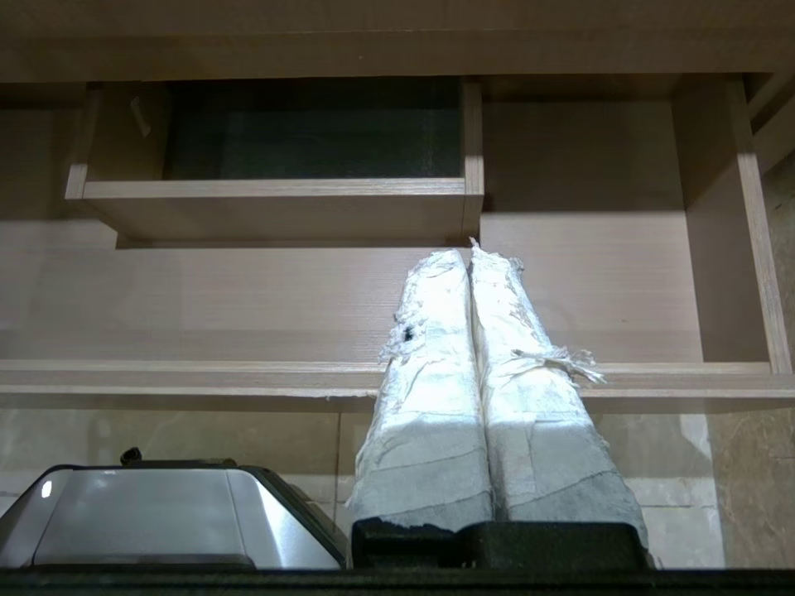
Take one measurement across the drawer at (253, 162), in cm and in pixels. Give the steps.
Actual size: about 41.1 cm
Endpoints: (74, 163), (479, 161)
Size in pixels = sqrt((479 - 74)^2 + (163 - 161)^2) = 405 px
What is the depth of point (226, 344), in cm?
60.4
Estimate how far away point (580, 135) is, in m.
0.649
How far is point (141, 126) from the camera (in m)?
0.628
